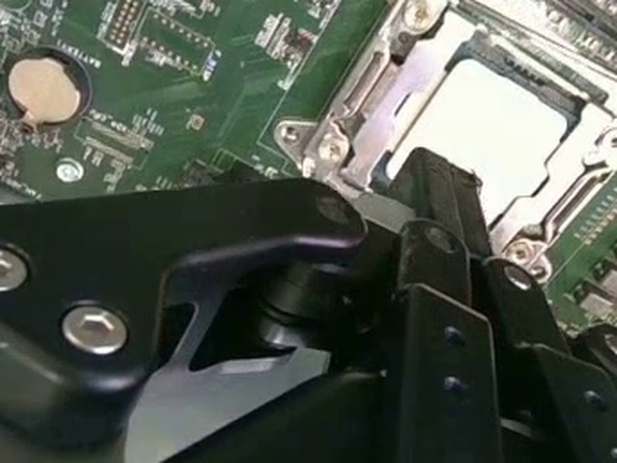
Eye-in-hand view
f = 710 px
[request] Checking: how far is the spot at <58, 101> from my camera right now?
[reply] about 21.2 centimeters
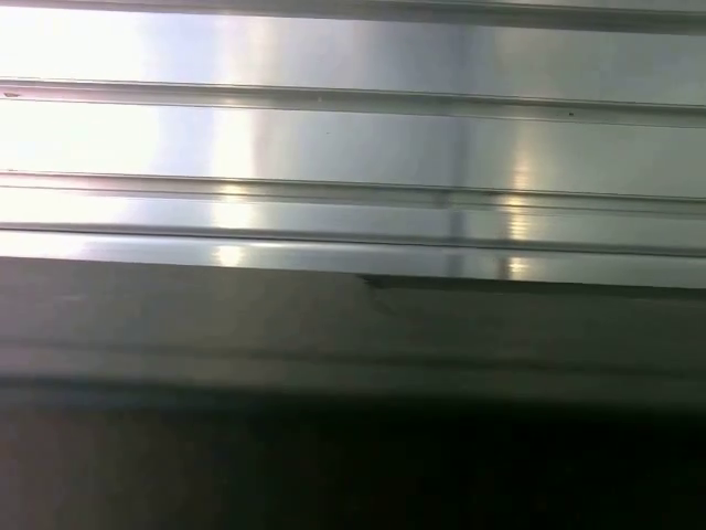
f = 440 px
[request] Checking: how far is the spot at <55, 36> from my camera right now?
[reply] about 18.6 centimeters
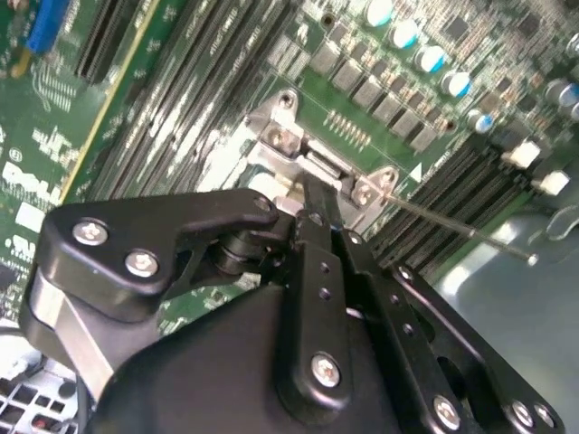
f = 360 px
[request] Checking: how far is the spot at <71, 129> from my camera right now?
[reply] about 15.1 centimeters
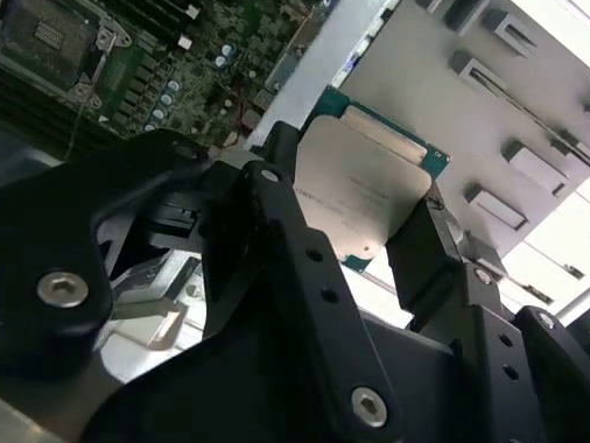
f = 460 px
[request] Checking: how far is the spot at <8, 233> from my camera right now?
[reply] about 6.8 centimeters
